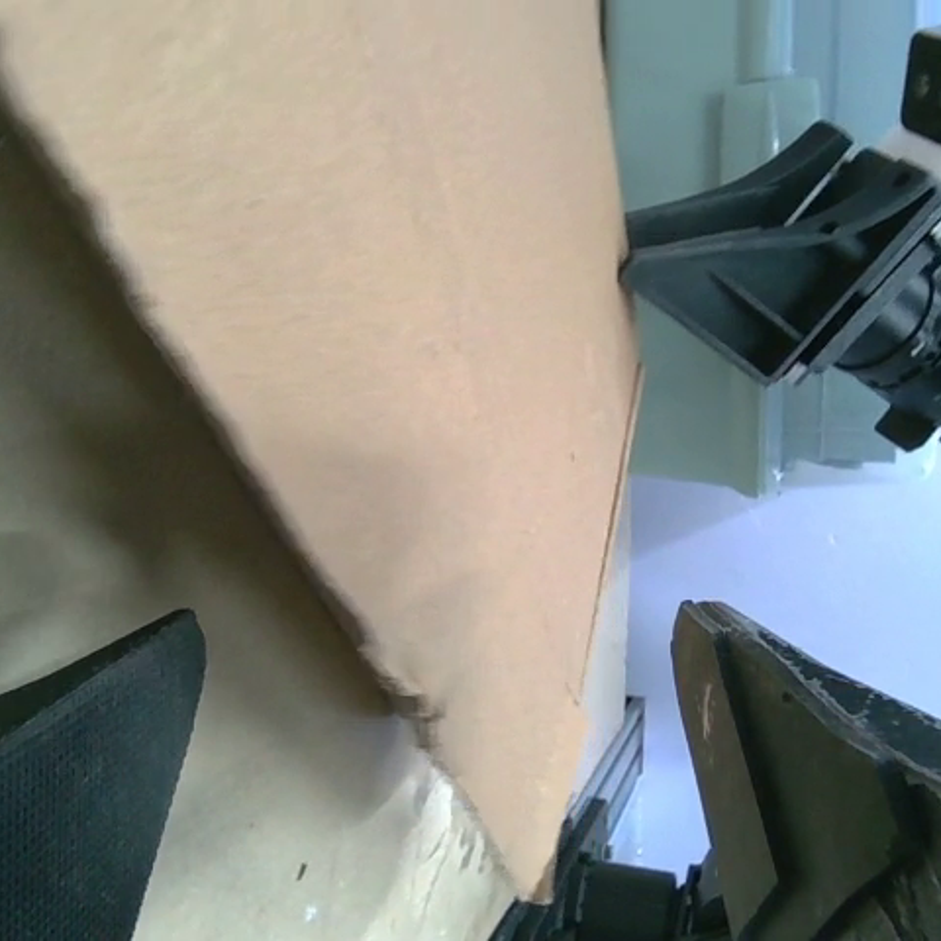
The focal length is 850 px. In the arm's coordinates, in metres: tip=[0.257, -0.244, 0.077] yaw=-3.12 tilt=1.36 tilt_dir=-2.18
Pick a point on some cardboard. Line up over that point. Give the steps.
Cardboard: at (334, 161)
Going straight down, the gripper lands at: (396, 614)
Gap right in the picture ~ -0.029 m
Gap up in the picture ~ 0.071 m
Picture right, in the arm's axes = (cos(yaw), sin(yaw)) = (cos(-3.12), sin(-3.12)) = (-1.000, -0.022)
Picture up, in the arm's axes = (-sin(yaw), cos(yaw)) = (0.022, -1.000)
Move = gap right * picture right + gap up * picture up = -0.029 * (-1.000, -0.022) + 0.071 * (0.022, -1.000) = (0.031, -0.070) m
Goal = tip + move = (0.257, -0.244) + (0.031, -0.070) = (0.288, -0.314) m
Distance to move = sqrt(0.031**2 + (-0.070)**2) = 0.077 m
Lined up already (within 0.02 m)? 0.077 >= 0.02, so no
